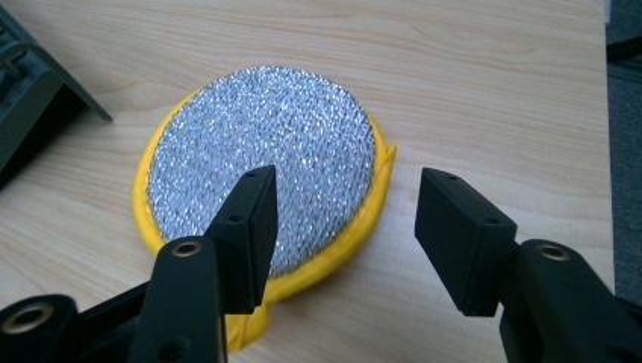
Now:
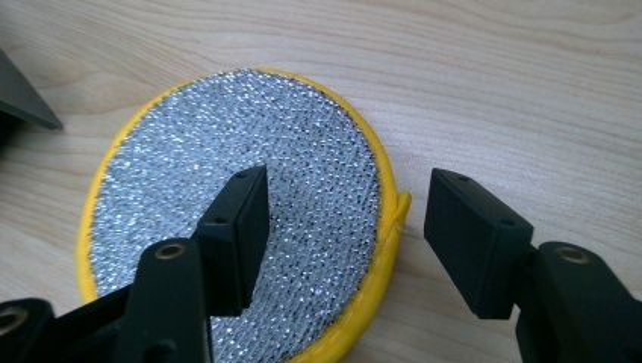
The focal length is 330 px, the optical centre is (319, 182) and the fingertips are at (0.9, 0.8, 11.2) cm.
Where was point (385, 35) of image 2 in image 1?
[369, 59]
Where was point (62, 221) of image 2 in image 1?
[106, 188]
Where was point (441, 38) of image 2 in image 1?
[409, 61]
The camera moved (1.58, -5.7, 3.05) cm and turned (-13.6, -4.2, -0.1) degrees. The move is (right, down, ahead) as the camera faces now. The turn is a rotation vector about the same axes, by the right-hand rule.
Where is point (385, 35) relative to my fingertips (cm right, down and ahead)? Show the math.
Match in image 1: (369, 59)
Lens distortion: small
Without the rotation = (369, 59) rotated by (13.6, 4.2, 0.1) degrees = (403, -44)
Shift in y = -44 − 35 = -79 px
Pixels from centre = -44 − 182 = -226 px
Depth = (focal length × move down − pixels from centre × move ahead) ÷ shift = (330 × (-5.7) − (-226) × 3.05) ÷ (-79) = (-1881 − (-689.3)) ÷ (-79) = -1191.7 ÷ (-79) = 15.1 cm
Right of the camera = (x − centre x) × depth ÷ focal length = (385 − 319) × 15.1 ÷ 330 = 3.0 cm
Down from the camera = (y − centre y) × depth ÷ focal length = (35 − 182) × 15.1 ÷ 330 = -6.7 cm
From the fingertips = (right, down, depth) − fingertips = (3.0, -6.7, 15.1) − (0.9, 0.8, 11.2) = (2.1, -7.5, 3.9) cm
Between the fingers? no
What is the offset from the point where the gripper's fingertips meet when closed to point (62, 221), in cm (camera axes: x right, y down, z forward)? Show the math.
Match in image 1: (106, 188)
Lens distortion: small
Without the rotation = (106, 188) rotated by (13.6, 4.2, 0.1) degrees = (134, 110)
Shift in y = 110 − 221 = -111 px
Pixels from centre = 110 − 182 = -72 px
Depth = (focal length × move down − pixels from centre × move ahead) ÷ shift = (330 × (-5.7) − (-72) × 3.05) ÷ (-111) = (-1881 − (-219.6)) ÷ (-111) = -1661.4 ÷ (-111) = 15.0 cm
Right of the camera = (x − centre x) × depth ÷ focal length = (62 − 319) × 15.0 ÷ 330 = -11.7 cm
Down from the camera = (y − centre y) × depth ÷ focal length = (221 − 182) × 15.0 ÷ 330 = 1.8 cm
From the fingertips = (right, down, depth) − fingertips = (-11.7, 1.8, 15.0) − (0.9, 0.8, 11.2) = (-12.6, 1.0, 3.8) cm
Between the fingers? no
